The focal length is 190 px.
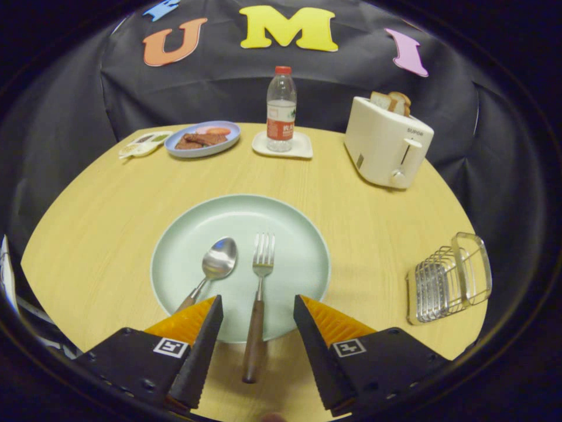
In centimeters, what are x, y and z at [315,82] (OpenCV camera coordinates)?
(13.3, -50.3, 49.3)

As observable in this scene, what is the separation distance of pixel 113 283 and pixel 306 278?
26.5 cm

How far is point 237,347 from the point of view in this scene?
0.458ft

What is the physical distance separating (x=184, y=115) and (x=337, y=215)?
735 millimetres

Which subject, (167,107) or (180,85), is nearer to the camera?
(180,85)

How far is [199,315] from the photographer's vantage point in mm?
101

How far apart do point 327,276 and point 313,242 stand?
2.11 inches

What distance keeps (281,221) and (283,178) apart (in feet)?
0.426

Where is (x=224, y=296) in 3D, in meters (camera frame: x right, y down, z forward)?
(-0.060, 0.108, 0.180)

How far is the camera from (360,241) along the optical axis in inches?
10.12

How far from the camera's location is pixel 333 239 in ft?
0.843

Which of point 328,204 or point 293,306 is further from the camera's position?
point 328,204

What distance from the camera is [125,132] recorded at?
2.057ft

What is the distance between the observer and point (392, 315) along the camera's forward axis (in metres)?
0.169

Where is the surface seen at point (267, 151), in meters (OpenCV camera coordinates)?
(-0.028, -0.156, 0.413)

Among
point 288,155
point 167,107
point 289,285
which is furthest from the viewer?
point 167,107

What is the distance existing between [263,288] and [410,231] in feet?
0.872

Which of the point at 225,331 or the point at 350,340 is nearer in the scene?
the point at 350,340

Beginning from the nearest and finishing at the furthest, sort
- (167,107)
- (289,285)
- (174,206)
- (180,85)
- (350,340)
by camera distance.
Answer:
(350,340), (289,285), (174,206), (180,85), (167,107)

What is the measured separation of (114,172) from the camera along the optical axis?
13.72 inches

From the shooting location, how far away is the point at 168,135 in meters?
0.465

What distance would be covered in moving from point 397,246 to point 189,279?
299 millimetres

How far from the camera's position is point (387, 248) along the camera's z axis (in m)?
0.249
